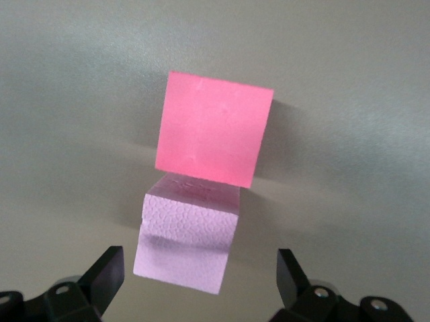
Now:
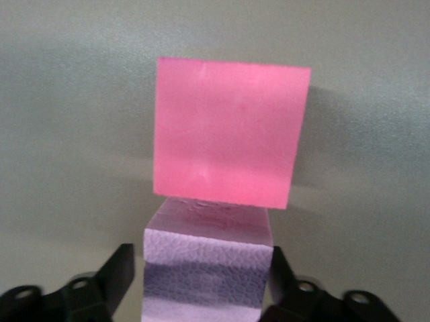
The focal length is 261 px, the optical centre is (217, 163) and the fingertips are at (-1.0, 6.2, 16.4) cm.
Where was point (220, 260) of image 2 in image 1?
[198, 223]
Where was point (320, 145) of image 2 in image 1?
[286, 148]
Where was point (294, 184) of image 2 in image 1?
[262, 177]
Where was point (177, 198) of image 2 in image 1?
[170, 177]
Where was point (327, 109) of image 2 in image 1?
[293, 121]
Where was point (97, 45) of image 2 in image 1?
[118, 53]
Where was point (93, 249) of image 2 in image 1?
[93, 219]
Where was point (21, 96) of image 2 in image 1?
[50, 85]
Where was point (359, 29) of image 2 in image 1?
[319, 64]
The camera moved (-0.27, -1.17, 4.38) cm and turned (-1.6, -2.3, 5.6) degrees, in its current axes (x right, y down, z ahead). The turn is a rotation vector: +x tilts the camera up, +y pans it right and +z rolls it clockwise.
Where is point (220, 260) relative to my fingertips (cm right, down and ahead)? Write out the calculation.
Same point in image 1: (198, 223)
Lens distortion: small
Without the rotation = (198, 223) rotated by (1.6, 2.3, -5.6) degrees = (214, 216)
Shift in y = 216 - 260 = -44 px
Pixels from centre = 216 - 163 = 53 px
Depth = (focal length * move down - pixels from centre * move ahead) / shift = (261 * (-1.17) - 53 * 4.38) / (-44) = (-305.37 - 232.14) / (-44) = -537.51 / (-44) = 12.2 cm
Right of the camera = (x - centre x) * depth / focal length = (220 - 217) * 12.2 / 261 = 0.1 cm
Down from the camera = (y - centre y) * depth / focal length = (260 - 163) * 12.2 / 261 = 4.5 cm
Offset = (right, down, depth) - fingertips = (0.1, 4.5, 12.2) - (-1.0, 6.2, 16.4) = (1.1, -1.7, -4.2) cm
If I closed now, would that point be between the fingertips? no
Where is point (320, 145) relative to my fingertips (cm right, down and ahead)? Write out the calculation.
Same point in image 1: (286, 148)
Lens distortion: small
Without the rotation = (286, 148) rotated by (1.6, 2.3, -5.6) degrees = (295, 133)
Shift in x = 295 - 320 = -25 px
Pixels from centre = 295 - 217 = 78 px
Depth = (focal length * move right - pixels from centre * move ahead) / shift = (261 * (-0.27) - 78 * 4.38) / (-25) = (-70.47 - 341.64) / (-25) = -412.11 / (-25) = 16.5 cm
Right of the camera = (x - centre x) * depth / focal length = (320 - 217) * 16.5 / 261 = 6.5 cm
Down from the camera = (y - centre y) * depth / focal length = (145 - 163) * 16.5 / 261 = -1.1 cm
Offset = (right, down, depth) - fingertips = (6.5, -1.1, 16.5) - (-1.0, 6.2, 16.4) = (7.5, -7.3, 0.1) cm
If I closed now, would that point be between the fingertips? no
